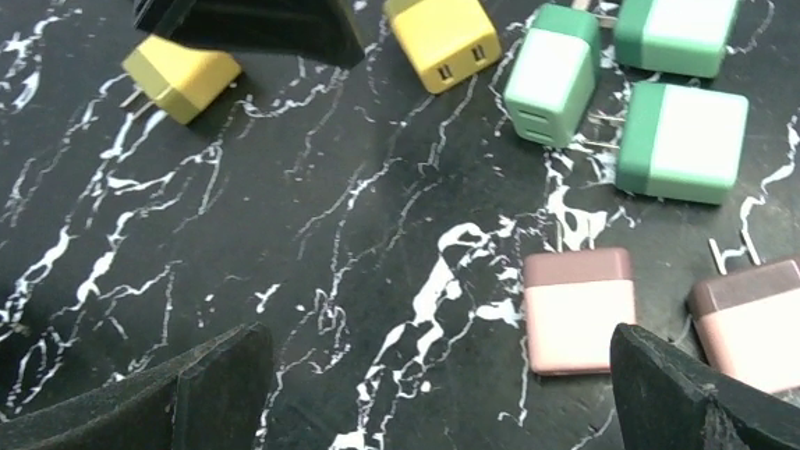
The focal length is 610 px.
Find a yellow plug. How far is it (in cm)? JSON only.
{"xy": [441, 25], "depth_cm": 27.5}
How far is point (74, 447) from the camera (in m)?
0.075
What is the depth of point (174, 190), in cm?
31.9
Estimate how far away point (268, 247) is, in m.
0.296
